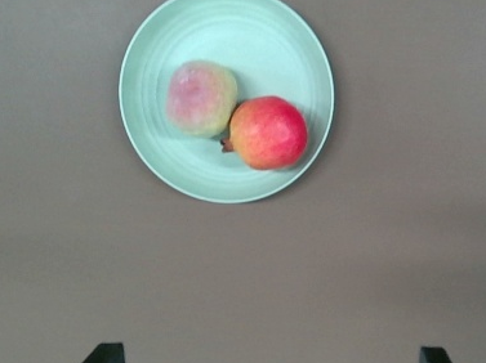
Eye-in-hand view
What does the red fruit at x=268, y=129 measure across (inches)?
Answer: Around 3.1 inches.
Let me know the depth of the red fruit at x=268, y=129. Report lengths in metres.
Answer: Around 0.488 metres.
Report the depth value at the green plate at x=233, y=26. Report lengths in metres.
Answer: Around 0.530 metres.
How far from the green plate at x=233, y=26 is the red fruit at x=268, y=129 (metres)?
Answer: Around 0.128 metres.
